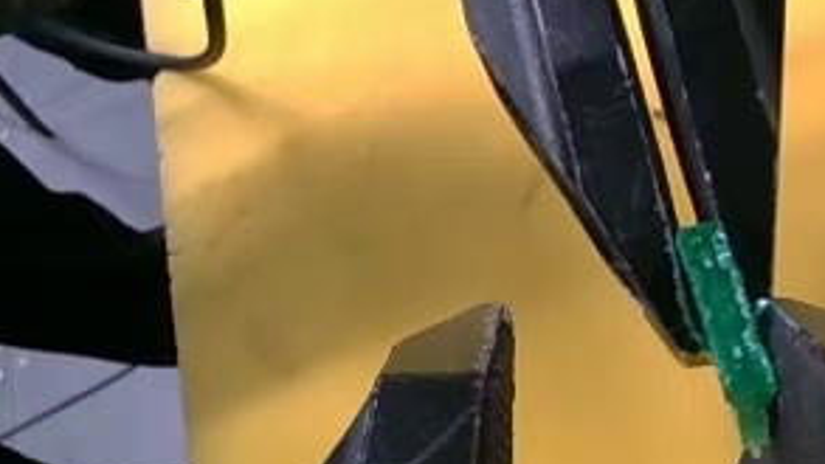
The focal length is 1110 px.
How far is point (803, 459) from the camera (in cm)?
8.8
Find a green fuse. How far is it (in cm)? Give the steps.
Pixel: (727, 319)
Opposite edges: (701, 226), (765, 445)
Span in the image = √((765 − 701)² + (445 − 226)²) = 228 px
Actual span ≈ 2.1 cm
Depth = focal length × actual span ÷ span in the image = 1110 × 2.1 ÷ 228 = 10.2 cm
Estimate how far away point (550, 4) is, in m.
0.12
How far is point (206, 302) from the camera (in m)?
0.35
